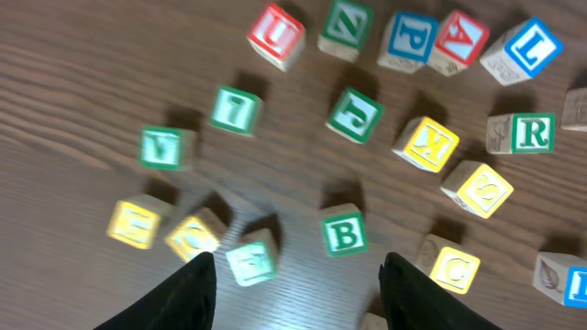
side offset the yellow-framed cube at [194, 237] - left: 0.075 meters
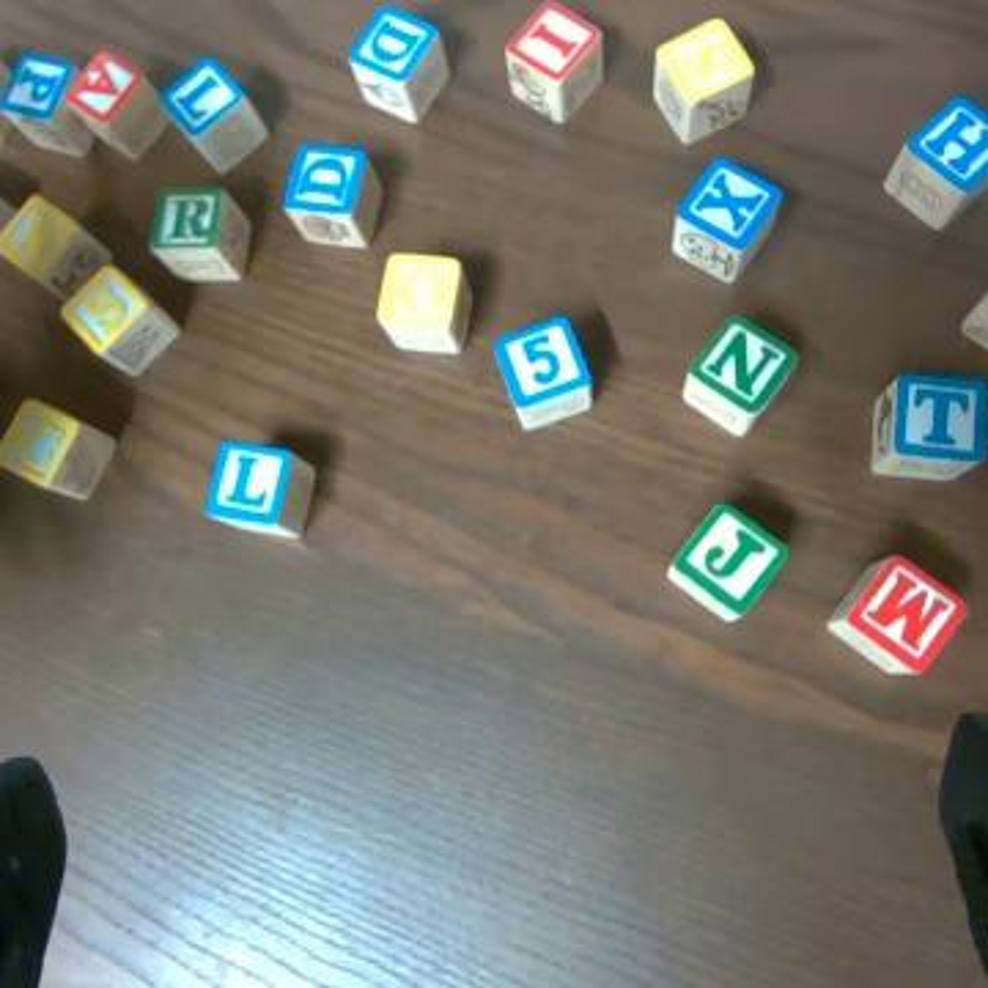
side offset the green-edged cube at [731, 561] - right: 0.089 meters
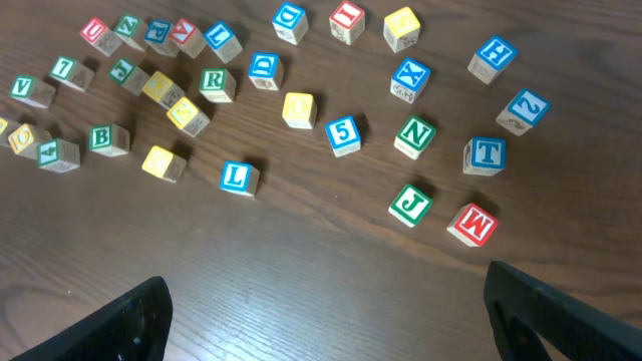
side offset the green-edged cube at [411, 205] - right: 0.089 meters
